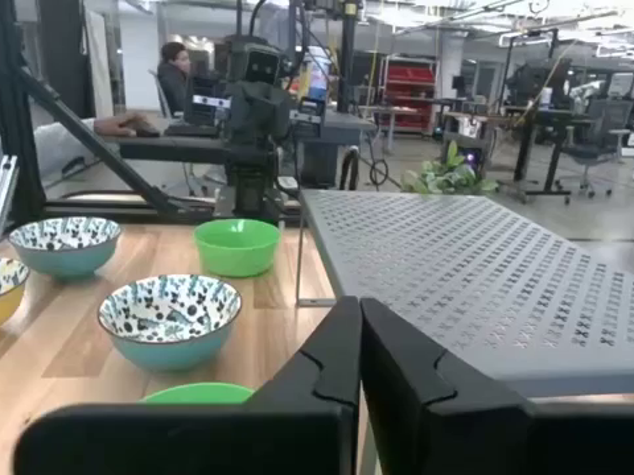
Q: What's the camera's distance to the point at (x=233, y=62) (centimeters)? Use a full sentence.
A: Seen from the camera, the point at (x=233, y=62) lies at a depth of 60.1 centimeters.
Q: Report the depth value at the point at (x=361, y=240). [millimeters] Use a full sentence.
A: The point at (x=361, y=240) sits 329 millimeters from the camera.
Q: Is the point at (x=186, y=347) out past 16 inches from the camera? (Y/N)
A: N
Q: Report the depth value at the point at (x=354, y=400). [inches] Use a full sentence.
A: From where the picture was taken, the point at (x=354, y=400) is about 2.4 inches away.
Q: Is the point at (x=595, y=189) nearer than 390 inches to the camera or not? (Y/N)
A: Y
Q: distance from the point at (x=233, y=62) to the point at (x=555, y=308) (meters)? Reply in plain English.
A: Straight-line distance, the point at (x=233, y=62) to the point at (x=555, y=308): 0.524 meters.
